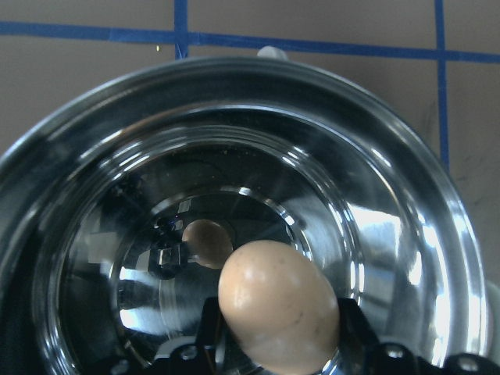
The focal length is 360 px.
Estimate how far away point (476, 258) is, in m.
0.181
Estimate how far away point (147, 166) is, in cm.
20.3
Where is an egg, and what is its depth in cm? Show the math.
Position in the image: (278, 305)
Edges: (233, 335), (327, 280)
Apparent span = sqrt((327 - 233)^2 + (335 - 280)^2) = 109 px
Actual span: about 4.2 cm
Distance = focal length * actual span / apparent span = 360 * 4.2 / 109 = 13.9 cm
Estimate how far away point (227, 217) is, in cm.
25.0
